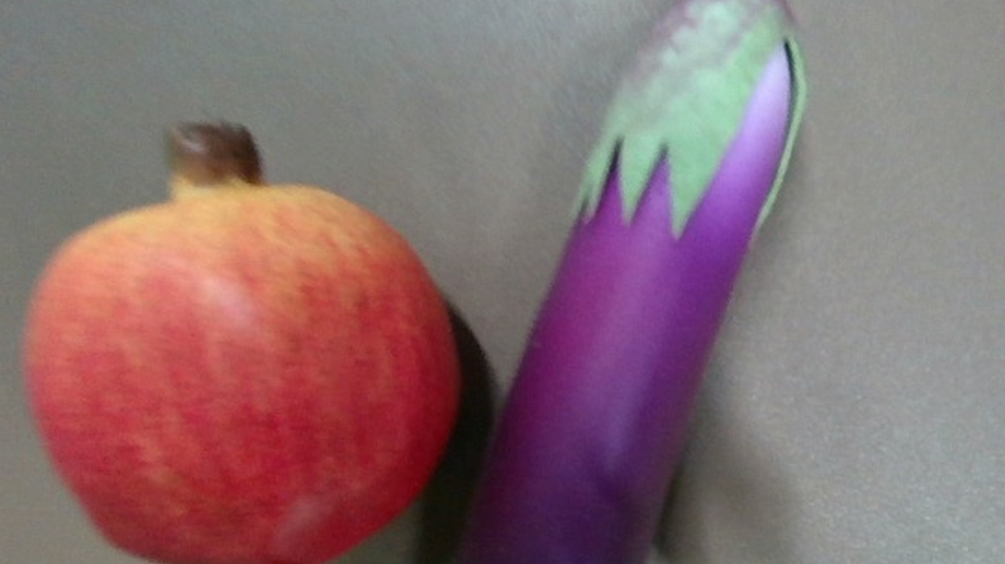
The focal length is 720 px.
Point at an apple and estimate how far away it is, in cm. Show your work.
Location: (235, 380)
Opposite edges: (87, 230), (391, 519)
Span in the image = sqrt((391 - 87)^2 + (519 - 230)^2) = 419 px
Actual span ≈ 6.8 cm
Depth = focal length * actual span / span in the image = 720 * 6.8 / 419 = 11.7 cm
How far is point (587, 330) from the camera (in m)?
0.132
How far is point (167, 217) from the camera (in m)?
0.114
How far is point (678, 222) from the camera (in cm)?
12.9
